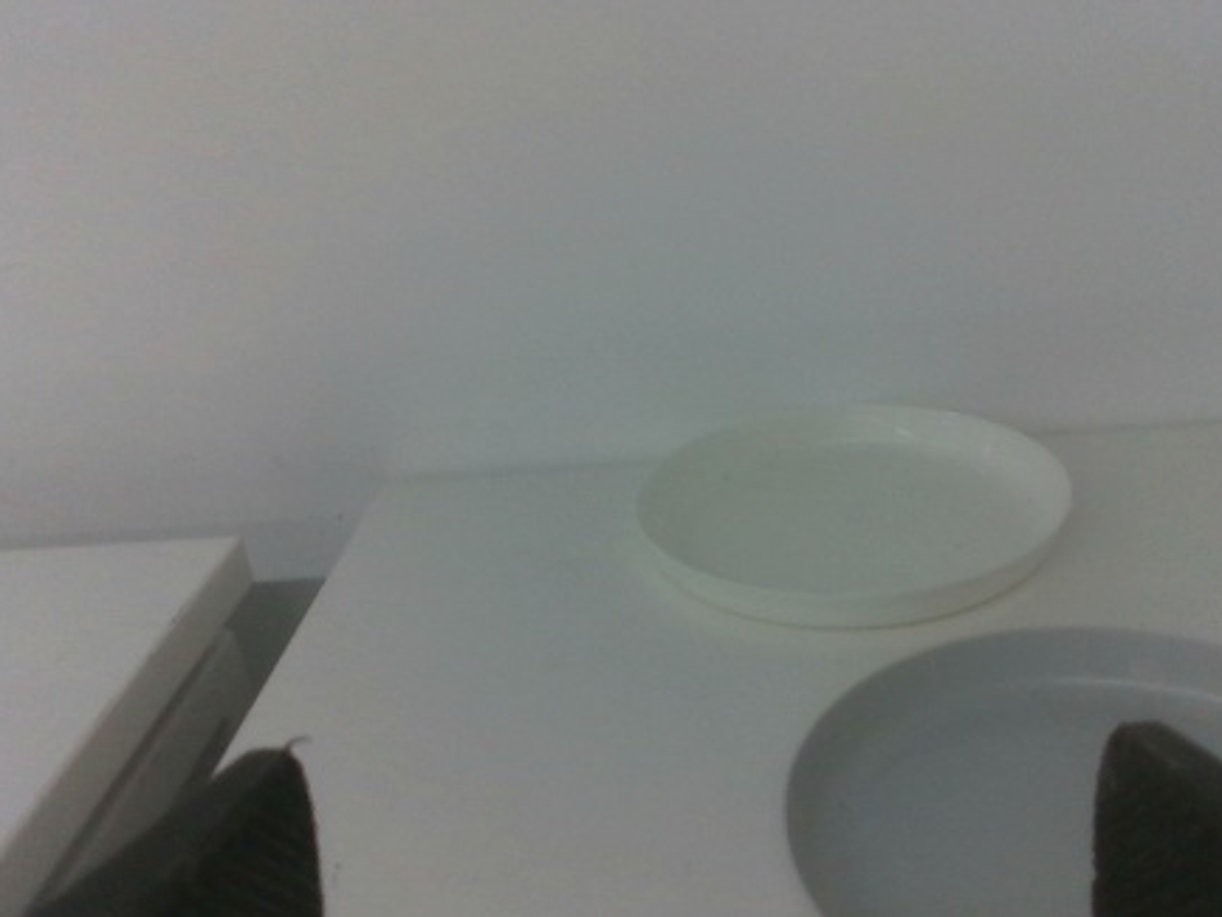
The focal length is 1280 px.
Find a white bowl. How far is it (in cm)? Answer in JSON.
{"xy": [856, 509], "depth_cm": 59.4}
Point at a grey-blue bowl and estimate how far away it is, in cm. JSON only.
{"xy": [1034, 799], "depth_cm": 39.9}
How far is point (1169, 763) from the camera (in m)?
0.106
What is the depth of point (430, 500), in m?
0.649
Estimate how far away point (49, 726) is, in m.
0.493
